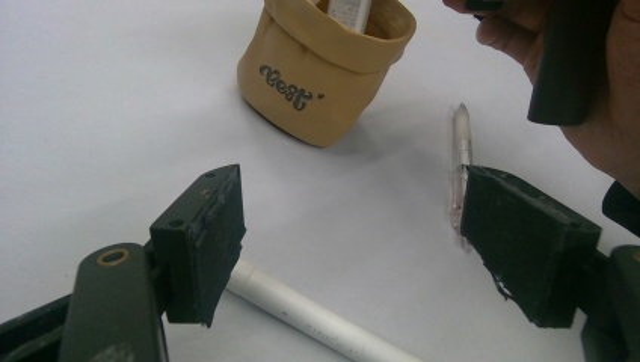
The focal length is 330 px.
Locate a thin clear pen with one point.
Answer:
[459, 162]

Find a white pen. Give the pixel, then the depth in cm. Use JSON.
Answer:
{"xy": [317, 320], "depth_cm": 13.3}

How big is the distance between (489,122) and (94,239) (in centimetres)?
31.1

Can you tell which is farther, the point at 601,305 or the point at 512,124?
the point at 512,124

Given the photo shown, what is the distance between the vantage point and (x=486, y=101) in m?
0.325

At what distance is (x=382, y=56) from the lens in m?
0.156

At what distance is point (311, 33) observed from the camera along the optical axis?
0.152 meters

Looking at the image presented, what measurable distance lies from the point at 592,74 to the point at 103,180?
0.753ft

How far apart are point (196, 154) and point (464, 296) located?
0.530 feet

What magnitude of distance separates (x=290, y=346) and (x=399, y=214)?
0.098m

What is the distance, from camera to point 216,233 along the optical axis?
0.077 metres

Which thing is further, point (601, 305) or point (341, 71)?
point (341, 71)

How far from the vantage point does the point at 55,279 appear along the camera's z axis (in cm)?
11.9

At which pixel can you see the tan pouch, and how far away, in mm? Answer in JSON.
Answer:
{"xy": [325, 71], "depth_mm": 161}

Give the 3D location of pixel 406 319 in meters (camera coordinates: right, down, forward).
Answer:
(0.042, 0.066, 0.157)

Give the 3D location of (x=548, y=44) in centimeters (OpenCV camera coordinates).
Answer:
(11.0, -6.6, 15.7)

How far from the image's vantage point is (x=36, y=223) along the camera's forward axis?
0.418ft

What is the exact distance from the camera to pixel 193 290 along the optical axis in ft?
0.220

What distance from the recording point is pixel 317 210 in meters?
0.177

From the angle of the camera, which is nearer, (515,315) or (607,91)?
(607,91)
